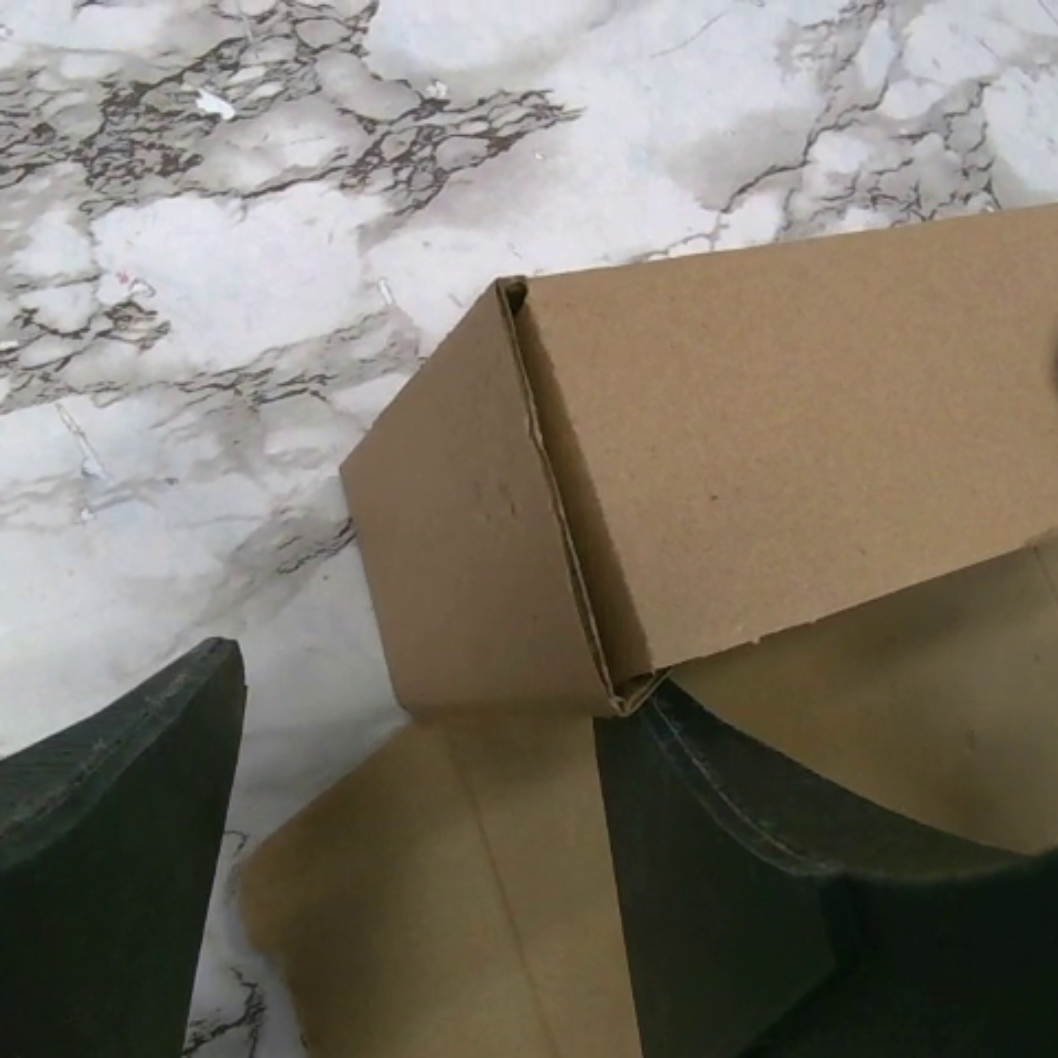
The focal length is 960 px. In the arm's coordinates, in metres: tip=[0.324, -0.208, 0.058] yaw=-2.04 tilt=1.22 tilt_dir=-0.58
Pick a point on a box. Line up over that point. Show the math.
Box: pixel (728, 472)
Where the gripper would land: (358, 704)
Offset right in the image ≈ 0.026 m
Offset up in the image ≈ 0.014 m
Image right, in the arm's axes = (cos(yaw), sin(yaw)) = (cos(-2.04), sin(-2.04)) = (-0.452, -0.892)
Image up, in the arm's axes = (-sin(yaw), cos(yaw)) = (0.892, -0.452)
Move = offset right × image right + offset up × image up = 0.026 × (-0.452, -0.892) + 0.014 × (0.892, -0.452) = (0.001, -0.030) m
Goal = tip + move = (0.324, -0.208) + (0.001, -0.030) = (0.325, -0.238) m
Length of the move = √(0.001² + (-0.030)²) = 0.030 m
Already lined up (within 0.02 m)? 0.030 ≥ 0.02, so no
